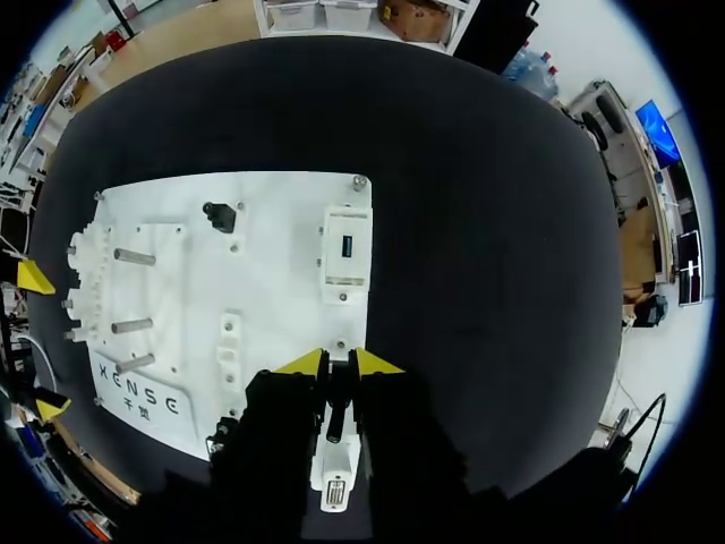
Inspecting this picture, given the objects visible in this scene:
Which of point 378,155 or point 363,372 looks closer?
point 363,372

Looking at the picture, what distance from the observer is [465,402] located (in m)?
0.16

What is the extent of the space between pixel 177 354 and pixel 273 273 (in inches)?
4.04

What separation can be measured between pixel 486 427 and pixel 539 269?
15.7 centimetres

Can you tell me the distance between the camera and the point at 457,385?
16.2 centimetres

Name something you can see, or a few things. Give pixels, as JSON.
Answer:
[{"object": "Ethernet cable", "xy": [335, 399]}]

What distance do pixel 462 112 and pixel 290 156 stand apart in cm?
17.2

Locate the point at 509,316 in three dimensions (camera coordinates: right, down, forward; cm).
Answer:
(13.8, 4.4, 17.2)

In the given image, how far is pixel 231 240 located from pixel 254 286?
0.04 m

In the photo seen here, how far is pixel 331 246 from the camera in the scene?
5.31 inches

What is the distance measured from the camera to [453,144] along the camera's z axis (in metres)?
0.18

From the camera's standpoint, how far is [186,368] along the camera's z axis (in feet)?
0.46

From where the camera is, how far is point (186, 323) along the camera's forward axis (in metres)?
0.14

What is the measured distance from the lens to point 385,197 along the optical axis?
172mm

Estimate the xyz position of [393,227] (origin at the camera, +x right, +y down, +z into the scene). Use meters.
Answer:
(0.031, -0.028, 0.171)

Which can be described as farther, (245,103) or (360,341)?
(245,103)

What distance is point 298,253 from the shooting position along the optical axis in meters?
0.15

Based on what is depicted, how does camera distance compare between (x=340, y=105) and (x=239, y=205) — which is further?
(x=340, y=105)
